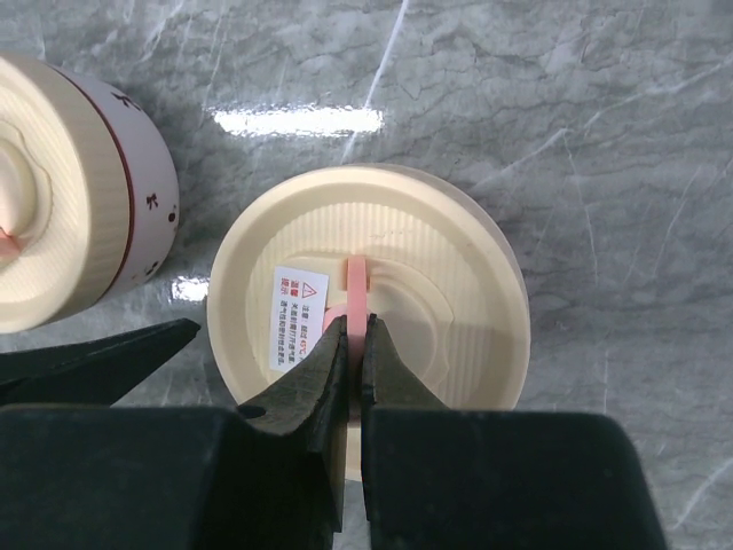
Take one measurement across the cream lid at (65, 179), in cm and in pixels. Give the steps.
True size: about 9.5 cm
Endpoints: (65, 77), (65, 315)
Apparent size = 315 - 77 = 238 px
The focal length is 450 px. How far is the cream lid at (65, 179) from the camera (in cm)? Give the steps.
Distance from the camera = focal length * true size / apparent size = 450 * 9.5 / 238 = 18.0 cm
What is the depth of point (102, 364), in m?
0.173
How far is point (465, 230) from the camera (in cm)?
13.9
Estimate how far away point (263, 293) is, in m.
0.162
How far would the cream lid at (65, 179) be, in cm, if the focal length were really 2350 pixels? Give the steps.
Distance from the camera = focal length * true size / apparent size = 2350 * 9.5 / 238 = 93.8 cm
